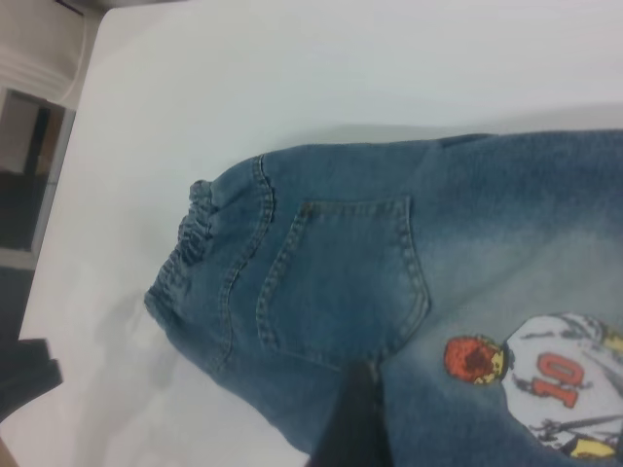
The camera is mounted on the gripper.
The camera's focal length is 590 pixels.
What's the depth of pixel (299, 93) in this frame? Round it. 48 cm.
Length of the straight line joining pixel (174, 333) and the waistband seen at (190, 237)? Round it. 7 cm.
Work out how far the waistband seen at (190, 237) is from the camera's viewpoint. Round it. 46 cm.
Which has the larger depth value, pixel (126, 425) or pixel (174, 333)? Pixel (126, 425).
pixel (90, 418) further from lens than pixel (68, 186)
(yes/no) No.
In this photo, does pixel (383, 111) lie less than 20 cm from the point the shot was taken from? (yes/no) No.
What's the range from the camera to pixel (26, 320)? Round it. 79 cm.
